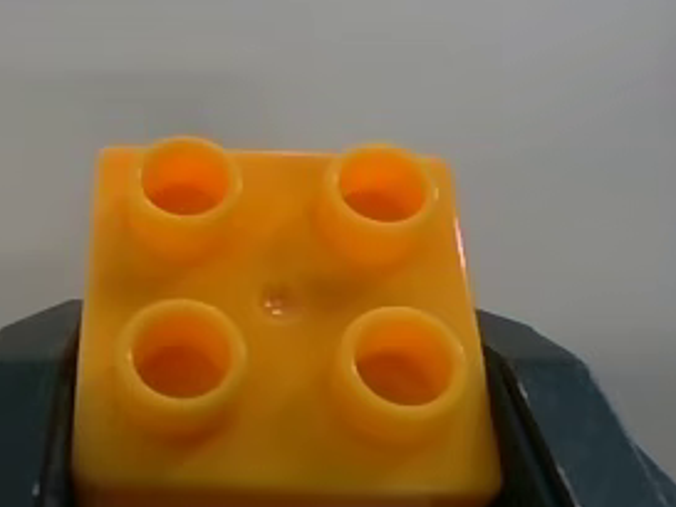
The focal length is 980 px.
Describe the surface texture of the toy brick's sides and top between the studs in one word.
Smooth
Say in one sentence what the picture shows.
A yellow-orange toy brick with round hollow studs sits between two dark gripper fingers against a plain grey background.
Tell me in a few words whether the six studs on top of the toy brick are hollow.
Only four studs, all hollow.
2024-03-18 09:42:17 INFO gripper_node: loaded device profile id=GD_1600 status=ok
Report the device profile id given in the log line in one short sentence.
The device profile id is GD_1600.
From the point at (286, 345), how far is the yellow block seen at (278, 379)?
about 0.3 centimeters
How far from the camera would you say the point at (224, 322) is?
about 7.1 centimeters
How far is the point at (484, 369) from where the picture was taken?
about 7.8 centimeters
